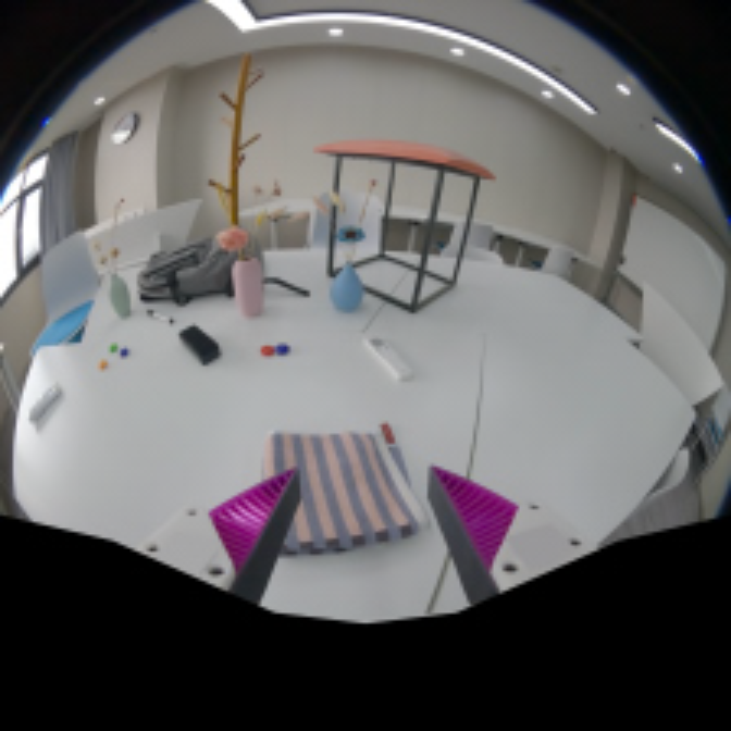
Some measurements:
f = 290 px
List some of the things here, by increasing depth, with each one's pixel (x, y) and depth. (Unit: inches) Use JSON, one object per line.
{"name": "striped cloth", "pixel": [354, 487], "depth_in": 14.4}
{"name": "black smartphone", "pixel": [200, 344], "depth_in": 21.4}
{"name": "white remote control", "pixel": [383, 350], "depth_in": 24.3}
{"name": "pink vase", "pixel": [246, 275], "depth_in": 24.8}
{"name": "gray backpack", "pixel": [197, 269], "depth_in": 27.7}
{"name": "blue vase", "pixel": [347, 288], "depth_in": 28.1}

